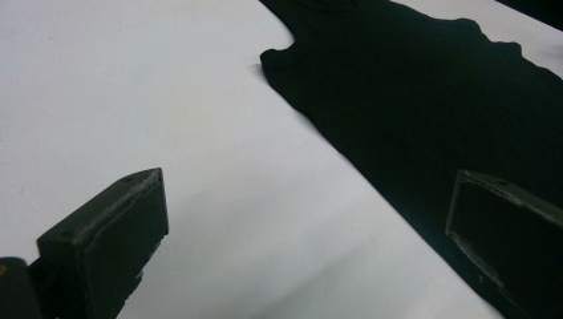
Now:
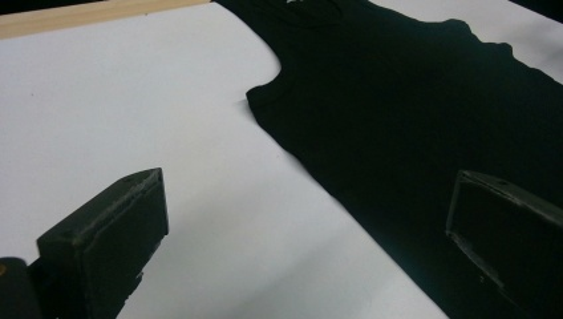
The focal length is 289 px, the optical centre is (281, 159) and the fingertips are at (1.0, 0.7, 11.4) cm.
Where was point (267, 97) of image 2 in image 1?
[280, 62]
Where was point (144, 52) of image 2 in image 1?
[162, 15]
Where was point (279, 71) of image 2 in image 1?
[292, 42]
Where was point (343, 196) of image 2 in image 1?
[351, 153]
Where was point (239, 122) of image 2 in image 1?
[252, 83]
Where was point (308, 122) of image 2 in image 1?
[319, 88]
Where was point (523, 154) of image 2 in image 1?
[531, 137]
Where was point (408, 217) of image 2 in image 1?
[417, 178]
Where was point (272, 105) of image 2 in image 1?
[285, 70]
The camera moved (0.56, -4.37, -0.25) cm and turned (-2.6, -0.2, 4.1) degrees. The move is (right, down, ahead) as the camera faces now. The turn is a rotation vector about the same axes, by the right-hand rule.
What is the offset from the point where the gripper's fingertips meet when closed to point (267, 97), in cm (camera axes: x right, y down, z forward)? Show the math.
Same point in image 1: (280, 62)
Lens distortion: small
Corrected for the turn = (280, 62) rotated by (2.6, 0.2, -4.1) degrees = (273, 47)
Parallax in y = 47 - 97 = -50 px
Pixels from centre = 47 - 159 = -112 px
Depth = (focal length × move down - pixels from centre × move ahead) / parallax = (289 × (-4.37) - (-112) × (-0.25)) / (-50) = (-1262.93 - 28) / (-50) = -1290.93 / (-50) = 25.8 cm
Right of the camera = (x - centre x) × depth / focal length = (267 - 281) × 25.8 / 289 = -1.2 cm
Down from the camera = (y - centre y) × depth / focal length = (97 - 159) × 25.8 / 289 = -5.5 cm
Offset = (right, down, depth) - fingertips = (-1.2, -5.5, 25.8) - (1.0, 0.7, 11.4) = (-2.2, -6.2, 14.4) cm
Would closing now pinch that exact spot? no
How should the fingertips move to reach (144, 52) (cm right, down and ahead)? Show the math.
Same point in image 1: (162, 15)
Lens distortion: small
Corrected for the turn = (162, 15) rotated by (2.6, 0.2, -4.1) degrees = (150, 8)
Parallax in y = 8 - 52 = -44 px
Pixels from centre = 8 - 159 = -151 px
Depth = (focal length × move down - pixels from centre × move ahead) / parallax = (289 × (-4.37) - (-151) × (-0.25)) / (-44) = (-1262.93 - 37.75) / (-44) = -1300.68 / (-44) = 29.6 cm
Right of the camera = (x - centre x) × depth / focal length = (144 - 281) × 29.6 / 289 = -14.0 cm
Down from the camera = (y - centre y) × depth / focal length = (52 - 159) × 29.6 / 289 = -11.0 cm
Offset = (right, down, depth) - fingertips = (-14.0, -11.0, 29.6) - (1.0, 0.7, 11.4) = (-15.0, -11.7, 18.2) cm
Would closing now pinch that exact spot? no
